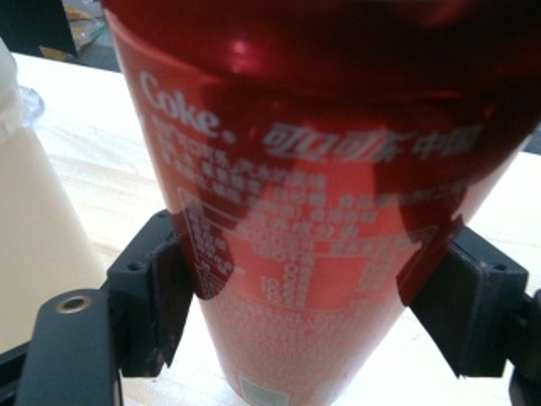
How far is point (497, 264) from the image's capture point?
71 millimetres

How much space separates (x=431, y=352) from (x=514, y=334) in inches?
5.40

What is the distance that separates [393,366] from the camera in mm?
186

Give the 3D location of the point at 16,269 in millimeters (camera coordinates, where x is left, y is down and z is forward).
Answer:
(91, 24, 128)

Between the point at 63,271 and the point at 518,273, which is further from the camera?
the point at 63,271

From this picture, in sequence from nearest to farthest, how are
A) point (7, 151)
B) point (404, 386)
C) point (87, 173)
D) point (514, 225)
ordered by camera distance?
1. point (7, 151)
2. point (404, 386)
3. point (514, 225)
4. point (87, 173)

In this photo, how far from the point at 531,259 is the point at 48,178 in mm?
267

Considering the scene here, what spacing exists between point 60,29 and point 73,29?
438 millimetres

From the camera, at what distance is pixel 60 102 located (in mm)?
326

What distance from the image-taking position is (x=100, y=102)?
0.33 metres

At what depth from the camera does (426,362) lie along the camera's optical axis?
0.19 meters

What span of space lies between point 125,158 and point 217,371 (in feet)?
0.57

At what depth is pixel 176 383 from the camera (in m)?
0.18

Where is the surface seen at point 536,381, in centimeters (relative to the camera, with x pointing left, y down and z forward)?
(-4.7, 3.1, 6.5)

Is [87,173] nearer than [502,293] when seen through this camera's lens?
No

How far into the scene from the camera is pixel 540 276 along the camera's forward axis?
222mm

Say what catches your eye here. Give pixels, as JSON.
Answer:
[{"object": "red can", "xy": [328, 195]}]

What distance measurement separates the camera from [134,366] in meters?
0.07
